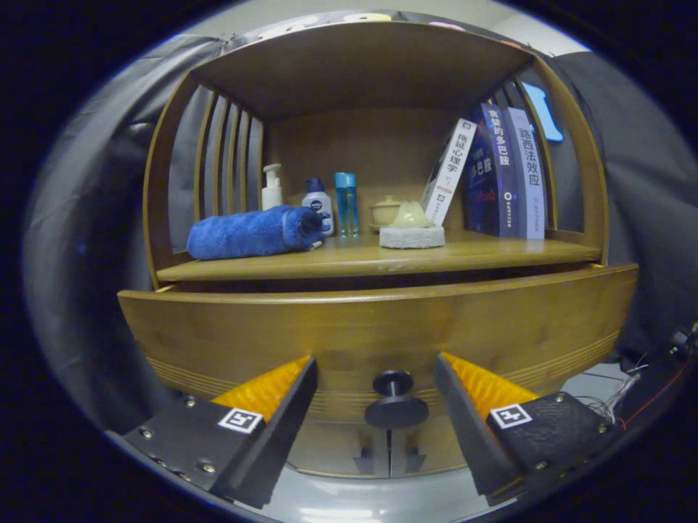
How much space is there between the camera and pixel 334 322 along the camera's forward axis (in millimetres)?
139

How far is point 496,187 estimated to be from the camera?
28.7cm

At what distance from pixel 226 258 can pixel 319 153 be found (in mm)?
375

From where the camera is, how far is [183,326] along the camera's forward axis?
0.502ft

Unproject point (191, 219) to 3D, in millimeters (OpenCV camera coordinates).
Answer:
(-456, -141, 566)

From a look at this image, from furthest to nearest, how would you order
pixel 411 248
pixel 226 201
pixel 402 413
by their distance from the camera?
pixel 226 201, pixel 411 248, pixel 402 413

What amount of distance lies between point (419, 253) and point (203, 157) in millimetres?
359

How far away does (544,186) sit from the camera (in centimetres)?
24.7

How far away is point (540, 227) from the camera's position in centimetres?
25.8

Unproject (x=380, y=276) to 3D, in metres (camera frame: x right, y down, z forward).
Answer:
(0.026, 0.014, 0.193)

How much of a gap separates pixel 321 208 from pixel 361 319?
0.365 meters

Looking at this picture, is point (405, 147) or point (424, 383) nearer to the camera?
point (424, 383)

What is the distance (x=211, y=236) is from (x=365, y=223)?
33.2 centimetres

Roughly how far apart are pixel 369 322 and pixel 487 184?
335 mm

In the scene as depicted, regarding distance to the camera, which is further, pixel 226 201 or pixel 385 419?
pixel 226 201

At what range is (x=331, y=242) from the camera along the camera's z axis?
358 mm

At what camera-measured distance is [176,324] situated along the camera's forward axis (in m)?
0.154

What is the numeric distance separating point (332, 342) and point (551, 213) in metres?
0.350

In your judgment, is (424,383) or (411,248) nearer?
(424,383)

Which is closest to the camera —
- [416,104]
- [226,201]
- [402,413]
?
[402,413]

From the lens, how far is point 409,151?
478 millimetres

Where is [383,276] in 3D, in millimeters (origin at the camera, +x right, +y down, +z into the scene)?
(28, 14, 193)

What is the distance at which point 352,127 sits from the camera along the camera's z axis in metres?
0.481
